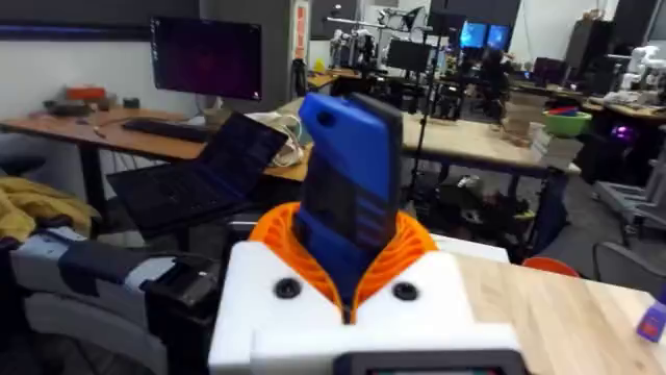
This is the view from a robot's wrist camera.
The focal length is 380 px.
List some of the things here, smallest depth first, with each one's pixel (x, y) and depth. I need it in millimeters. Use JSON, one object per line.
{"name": "black laptop", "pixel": [235, 157], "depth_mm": 1020}
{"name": "yellow cloth", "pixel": [22, 201], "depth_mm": 1303}
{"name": "black chair", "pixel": [613, 264], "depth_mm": 1341}
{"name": "white cable bundle", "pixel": [291, 153], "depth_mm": 1410}
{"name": "black keyboard", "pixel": [186, 132], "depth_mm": 1605}
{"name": "black computer monitor", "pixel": [189, 55], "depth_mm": 1772}
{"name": "green bowl", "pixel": [562, 126], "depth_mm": 1826}
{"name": "black computer monitor", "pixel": [608, 72], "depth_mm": 3760}
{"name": "black computer monitor", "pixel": [408, 55], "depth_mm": 4238}
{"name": "black computer monitor", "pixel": [545, 70], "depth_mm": 4484}
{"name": "black computer monitor", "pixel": [474, 53], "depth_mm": 5227}
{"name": "black computer monitor", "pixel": [498, 36], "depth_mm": 5241}
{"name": "black computer monitor", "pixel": [472, 34], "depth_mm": 5314}

